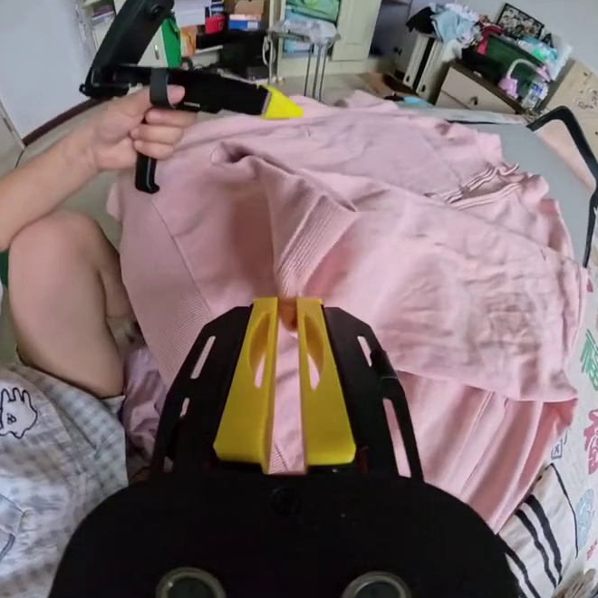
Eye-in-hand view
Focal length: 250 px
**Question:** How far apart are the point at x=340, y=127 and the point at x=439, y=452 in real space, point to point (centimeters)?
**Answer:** 47.9

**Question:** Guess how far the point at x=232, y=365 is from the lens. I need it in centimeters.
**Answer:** 8.2

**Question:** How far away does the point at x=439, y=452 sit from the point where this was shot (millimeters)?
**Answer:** 185

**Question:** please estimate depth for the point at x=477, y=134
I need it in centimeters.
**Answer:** 41.8

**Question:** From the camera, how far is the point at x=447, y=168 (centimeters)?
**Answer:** 37.0

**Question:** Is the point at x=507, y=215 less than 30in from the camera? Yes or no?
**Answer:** Yes.

